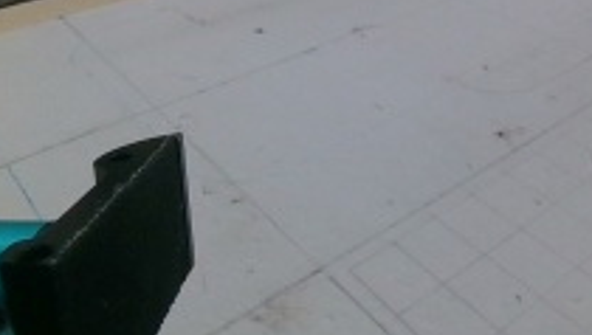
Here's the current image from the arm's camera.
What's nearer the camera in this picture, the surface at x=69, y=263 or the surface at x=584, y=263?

The surface at x=69, y=263

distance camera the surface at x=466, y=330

18.2 cm

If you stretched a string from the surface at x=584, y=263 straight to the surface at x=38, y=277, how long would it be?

18.1 cm

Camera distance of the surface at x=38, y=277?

6.8 cm

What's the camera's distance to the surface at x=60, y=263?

6.9 cm

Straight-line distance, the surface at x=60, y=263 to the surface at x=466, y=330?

14.3 cm

